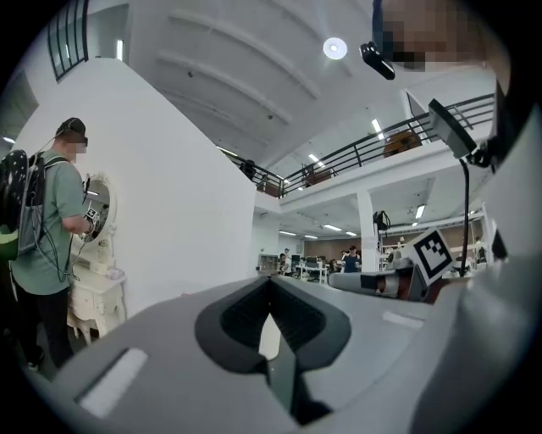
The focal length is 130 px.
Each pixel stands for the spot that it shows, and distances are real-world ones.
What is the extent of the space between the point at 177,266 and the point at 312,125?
5.00 metres

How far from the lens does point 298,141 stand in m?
4.11

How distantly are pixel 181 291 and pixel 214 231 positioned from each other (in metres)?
0.65

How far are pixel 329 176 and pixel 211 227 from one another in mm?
2963

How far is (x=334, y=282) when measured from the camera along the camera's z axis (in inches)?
6.49

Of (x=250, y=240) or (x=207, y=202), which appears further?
(x=250, y=240)

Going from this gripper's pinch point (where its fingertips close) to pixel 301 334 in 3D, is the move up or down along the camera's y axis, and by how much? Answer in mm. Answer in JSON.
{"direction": "down", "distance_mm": 22}

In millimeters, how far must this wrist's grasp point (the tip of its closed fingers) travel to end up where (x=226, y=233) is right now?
1355

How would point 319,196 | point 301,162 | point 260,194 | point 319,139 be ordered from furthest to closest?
1. point 301,162
2. point 319,139
3. point 260,194
4. point 319,196

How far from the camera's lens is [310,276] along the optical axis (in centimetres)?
547.3

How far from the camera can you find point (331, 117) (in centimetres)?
320.1

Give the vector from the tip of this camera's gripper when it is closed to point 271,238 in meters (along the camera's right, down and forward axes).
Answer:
(0.020, 0.760, 4.599)

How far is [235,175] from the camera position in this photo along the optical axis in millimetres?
1546

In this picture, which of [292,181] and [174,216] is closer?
[174,216]

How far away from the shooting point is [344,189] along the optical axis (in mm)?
2384

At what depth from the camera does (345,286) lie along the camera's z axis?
0.15 metres

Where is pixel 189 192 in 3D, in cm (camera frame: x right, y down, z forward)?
(-84.0, -24.8, 118.2)

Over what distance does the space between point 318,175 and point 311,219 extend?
187.4cm

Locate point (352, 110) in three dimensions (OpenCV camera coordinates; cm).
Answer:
(244.3, -316.8, 276.5)

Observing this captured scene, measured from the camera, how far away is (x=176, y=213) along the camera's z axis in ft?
3.54

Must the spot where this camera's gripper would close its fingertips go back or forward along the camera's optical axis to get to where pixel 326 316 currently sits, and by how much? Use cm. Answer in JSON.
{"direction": "back", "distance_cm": 5.8}

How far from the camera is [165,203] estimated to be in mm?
1022

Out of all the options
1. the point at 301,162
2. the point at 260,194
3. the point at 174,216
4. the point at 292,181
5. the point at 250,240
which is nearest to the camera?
the point at 174,216

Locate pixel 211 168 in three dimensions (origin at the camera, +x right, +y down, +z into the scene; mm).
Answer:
(-692, -567, 1363)

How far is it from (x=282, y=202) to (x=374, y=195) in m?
2.42

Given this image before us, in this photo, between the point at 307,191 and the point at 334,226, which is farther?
the point at 334,226

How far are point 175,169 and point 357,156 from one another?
3236mm
